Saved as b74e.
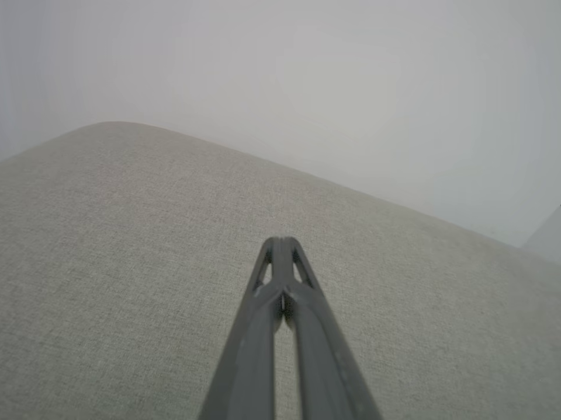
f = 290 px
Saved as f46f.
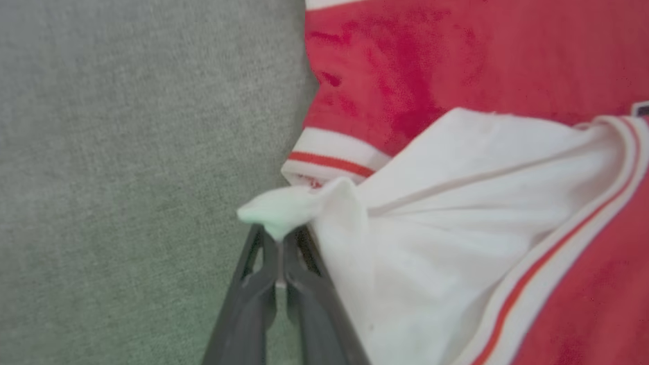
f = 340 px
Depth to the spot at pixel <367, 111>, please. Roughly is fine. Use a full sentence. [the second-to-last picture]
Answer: The camera is separated from the spot at pixel <367, 111> by 0.61m.
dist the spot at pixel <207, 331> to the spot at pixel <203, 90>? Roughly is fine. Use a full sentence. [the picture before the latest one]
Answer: Between the spot at pixel <207, 331> and the spot at pixel <203, 90>, the distance is 0.54m.
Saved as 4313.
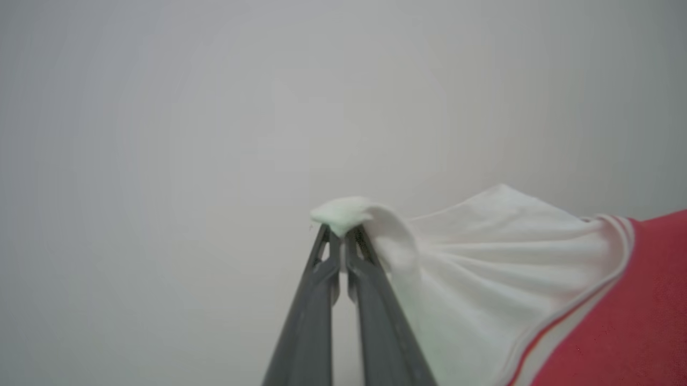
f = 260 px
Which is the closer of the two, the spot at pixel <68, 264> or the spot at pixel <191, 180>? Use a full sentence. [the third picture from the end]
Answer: In the depth comparison of the spot at pixel <68, 264> and the spot at pixel <191, 180>, the closer one is the spot at pixel <68, 264>.
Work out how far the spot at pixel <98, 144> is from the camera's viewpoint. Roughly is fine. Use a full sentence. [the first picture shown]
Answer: Judging by eye, the spot at pixel <98, 144> is 0.39m from the camera.
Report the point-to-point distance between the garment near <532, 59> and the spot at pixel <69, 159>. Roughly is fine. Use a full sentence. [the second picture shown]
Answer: A string stretched from the garment near <532, 59> to the spot at pixel <69, 159> would measure 0.21m.
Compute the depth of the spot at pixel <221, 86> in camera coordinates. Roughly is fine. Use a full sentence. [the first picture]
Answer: The spot at pixel <221, 86> is at a depth of 0.60m.
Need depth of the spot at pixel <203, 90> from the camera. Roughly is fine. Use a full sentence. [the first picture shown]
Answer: In camera coordinates, the spot at pixel <203, 90> has a depth of 0.61m.
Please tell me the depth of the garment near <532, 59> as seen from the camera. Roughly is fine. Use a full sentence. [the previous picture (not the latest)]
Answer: The z-distance from the camera to the garment near <532, 59> is 0.16m.
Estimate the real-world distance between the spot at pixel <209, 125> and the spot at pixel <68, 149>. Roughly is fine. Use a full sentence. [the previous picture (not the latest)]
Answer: From the spot at pixel <209, 125> to the spot at pixel <68, 149> it is 0.06m.
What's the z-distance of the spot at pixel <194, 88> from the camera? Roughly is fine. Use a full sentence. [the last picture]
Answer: The camera sees the spot at pixel <194, 88> at a depth of 0.32m.
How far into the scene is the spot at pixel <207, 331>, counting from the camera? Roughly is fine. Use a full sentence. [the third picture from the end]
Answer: In camera coordinates, the spot at pixel <207, 331> has a depth of 0.21m.
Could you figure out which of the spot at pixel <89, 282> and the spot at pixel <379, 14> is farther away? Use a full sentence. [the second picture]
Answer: Measured from the camera, the farther of the spot at pixel <89, 282> and the spot at pixel <379, 14> is the spot at pixel <379, 14>.
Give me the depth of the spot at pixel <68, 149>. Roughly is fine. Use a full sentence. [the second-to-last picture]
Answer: The spot at pixel <68, 149> sits 0.13m from the camera.
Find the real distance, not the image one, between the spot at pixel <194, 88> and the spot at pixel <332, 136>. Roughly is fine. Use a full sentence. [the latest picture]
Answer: As the crow flies, the spot at pixel <194, 88> to the spot at pixel <332, 136> is 0.18m.
